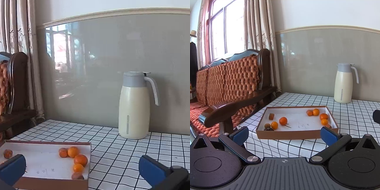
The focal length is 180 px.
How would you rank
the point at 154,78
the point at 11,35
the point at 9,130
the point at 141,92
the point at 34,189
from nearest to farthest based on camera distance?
1. the point at 34,189
2. the point at 141,92
3. the point at 154,78
4. the point at 9,130
5. the point at 11,35

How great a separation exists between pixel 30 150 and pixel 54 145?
0.326 ft

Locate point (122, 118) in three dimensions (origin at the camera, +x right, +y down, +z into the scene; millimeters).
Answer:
(113, 96, 725)

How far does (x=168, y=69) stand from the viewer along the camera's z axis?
743 millimetres

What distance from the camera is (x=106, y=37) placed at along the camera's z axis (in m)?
0.83

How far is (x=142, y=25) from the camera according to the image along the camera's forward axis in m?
0.76

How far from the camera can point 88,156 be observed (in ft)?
1.89

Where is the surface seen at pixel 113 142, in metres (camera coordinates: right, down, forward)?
(0.077, 0.191, 0.692)

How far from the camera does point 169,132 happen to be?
0.77 meters

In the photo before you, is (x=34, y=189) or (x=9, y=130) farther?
(x=9, y=130)

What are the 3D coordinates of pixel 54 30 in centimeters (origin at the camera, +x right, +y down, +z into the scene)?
(-22.5, -37.6, 93.9)

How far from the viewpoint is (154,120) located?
80.0 centimetres

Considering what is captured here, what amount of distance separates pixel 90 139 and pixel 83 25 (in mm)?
569

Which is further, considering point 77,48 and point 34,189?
point 77,48

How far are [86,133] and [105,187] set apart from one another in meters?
0.39

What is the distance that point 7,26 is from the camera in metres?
0.96

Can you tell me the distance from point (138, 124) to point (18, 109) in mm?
646

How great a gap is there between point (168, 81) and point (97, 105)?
1.244ft

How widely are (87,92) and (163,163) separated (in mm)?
540

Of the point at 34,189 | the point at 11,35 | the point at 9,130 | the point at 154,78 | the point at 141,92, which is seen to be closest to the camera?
the point at 34,189

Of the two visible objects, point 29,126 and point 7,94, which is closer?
point 7,94

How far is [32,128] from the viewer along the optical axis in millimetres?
847

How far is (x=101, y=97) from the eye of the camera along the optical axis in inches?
35.15
